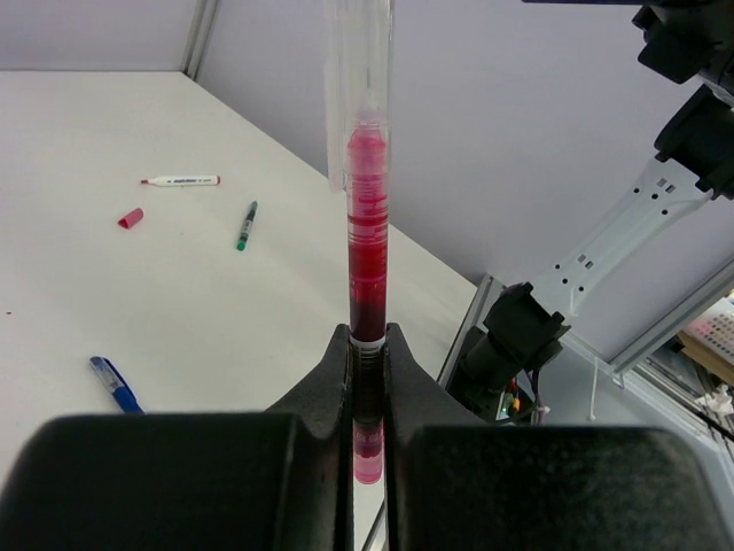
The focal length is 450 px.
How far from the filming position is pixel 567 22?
664 mm

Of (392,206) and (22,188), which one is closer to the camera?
(22,188)

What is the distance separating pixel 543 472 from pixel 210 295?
0.488 meters

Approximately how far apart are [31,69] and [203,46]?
33.2 centimetres

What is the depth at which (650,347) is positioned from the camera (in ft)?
2.562

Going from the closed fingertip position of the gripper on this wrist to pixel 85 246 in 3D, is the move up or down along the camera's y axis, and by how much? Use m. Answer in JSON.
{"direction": "up", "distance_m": 0.050}

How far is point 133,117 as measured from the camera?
67.0 centimetres

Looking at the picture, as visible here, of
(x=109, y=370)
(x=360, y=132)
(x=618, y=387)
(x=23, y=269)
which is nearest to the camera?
(x=360, y=132)

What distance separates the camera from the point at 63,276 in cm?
41.0

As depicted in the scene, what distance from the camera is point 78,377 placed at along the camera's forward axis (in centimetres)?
35.1

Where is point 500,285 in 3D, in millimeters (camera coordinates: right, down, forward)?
(243, 15, 864)

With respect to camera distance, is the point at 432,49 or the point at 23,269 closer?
the point at 23,269

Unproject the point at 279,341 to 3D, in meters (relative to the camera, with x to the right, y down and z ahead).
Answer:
(-0.101, 0.069, 0.483)

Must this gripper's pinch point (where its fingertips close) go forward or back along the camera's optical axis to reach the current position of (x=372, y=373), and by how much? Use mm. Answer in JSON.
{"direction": "back", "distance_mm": 48}

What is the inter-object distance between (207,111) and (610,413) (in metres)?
0.853

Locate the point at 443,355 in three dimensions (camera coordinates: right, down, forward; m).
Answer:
(0.094, 0.106, 0.610)

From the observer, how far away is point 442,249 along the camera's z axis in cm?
88.2

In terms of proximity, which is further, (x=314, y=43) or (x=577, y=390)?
(x=314, y=43)

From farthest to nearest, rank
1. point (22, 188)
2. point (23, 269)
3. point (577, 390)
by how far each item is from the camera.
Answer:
point (577, 390)
point (22, 188)
point (23, 269)

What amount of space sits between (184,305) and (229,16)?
672 mm

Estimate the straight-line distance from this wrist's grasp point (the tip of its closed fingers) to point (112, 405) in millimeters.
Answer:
294

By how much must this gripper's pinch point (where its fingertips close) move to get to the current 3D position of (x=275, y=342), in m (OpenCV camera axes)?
(-0.102, 0.051, 0.330)

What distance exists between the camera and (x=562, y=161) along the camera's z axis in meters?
0.740

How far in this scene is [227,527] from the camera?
0.030m

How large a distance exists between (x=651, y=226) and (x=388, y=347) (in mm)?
433

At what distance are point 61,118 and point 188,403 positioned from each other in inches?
17.72

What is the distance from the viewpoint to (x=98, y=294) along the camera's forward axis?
415 mm
